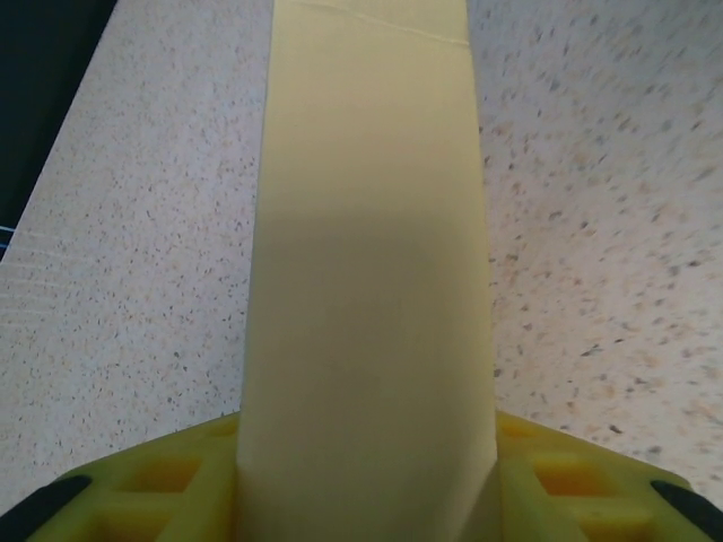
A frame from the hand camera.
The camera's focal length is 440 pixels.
Query: Need depth of the point at (430, 84) from the camera. Answer in mm. Roughly is fine.
Result: 82 mm
Query: Distance of the point at (9, 189) relative to the point at (437, 407) in mm? Roughly is fine.
Result: 498 mm
Query: What is the depth value of the point at (583, 256) in mm? Roughly is fine.
Result: 158 mm
Query: Any idea how far the point at (383, 92) is from the point at (583, 256) in mm? Roughly is fine.
Result: 112 mm
Query: the point at (383, 92) further from lens than the point at (105, 246)
(yes/no)
Result: no
